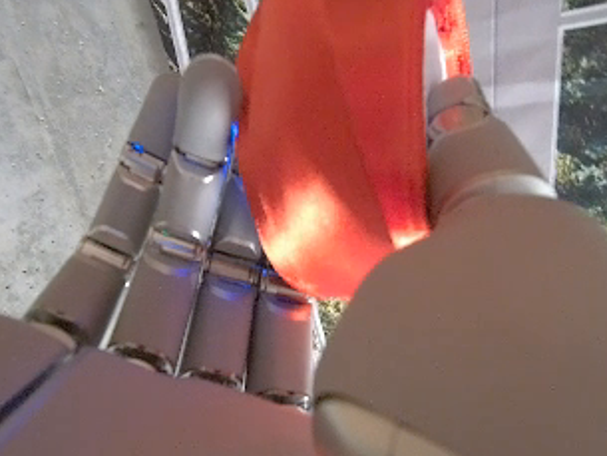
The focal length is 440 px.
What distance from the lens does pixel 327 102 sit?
9.0cm

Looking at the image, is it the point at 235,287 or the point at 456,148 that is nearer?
the point at 456,148

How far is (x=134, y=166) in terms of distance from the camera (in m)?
0.114

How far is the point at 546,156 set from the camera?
0.433m

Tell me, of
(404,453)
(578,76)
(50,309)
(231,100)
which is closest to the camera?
(404,453)

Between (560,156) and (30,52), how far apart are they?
538 mm

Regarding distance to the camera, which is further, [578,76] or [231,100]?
[578,76]

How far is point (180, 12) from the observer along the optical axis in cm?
54.2

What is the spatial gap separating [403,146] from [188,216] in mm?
52

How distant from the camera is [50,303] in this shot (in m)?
0.090

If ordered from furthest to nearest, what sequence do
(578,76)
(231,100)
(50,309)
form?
(578,76) → (231,100) → (50,309)

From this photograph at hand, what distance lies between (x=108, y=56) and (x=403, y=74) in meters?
0.565

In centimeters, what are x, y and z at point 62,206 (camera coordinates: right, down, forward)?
(-27.8, -2.2, 49.9)

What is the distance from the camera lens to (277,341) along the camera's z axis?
0.112 meters

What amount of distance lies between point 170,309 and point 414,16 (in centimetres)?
7.8

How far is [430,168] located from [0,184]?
0.480 m

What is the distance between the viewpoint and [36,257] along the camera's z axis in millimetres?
468

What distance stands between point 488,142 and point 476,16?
1.239ft

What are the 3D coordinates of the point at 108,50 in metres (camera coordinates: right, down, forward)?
(-0.246, -0.202, 0.563)

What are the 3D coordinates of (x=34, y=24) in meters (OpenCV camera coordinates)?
(-0.288, -0.198, 0.478)

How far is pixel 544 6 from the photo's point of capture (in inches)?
15.55

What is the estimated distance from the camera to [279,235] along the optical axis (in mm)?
107
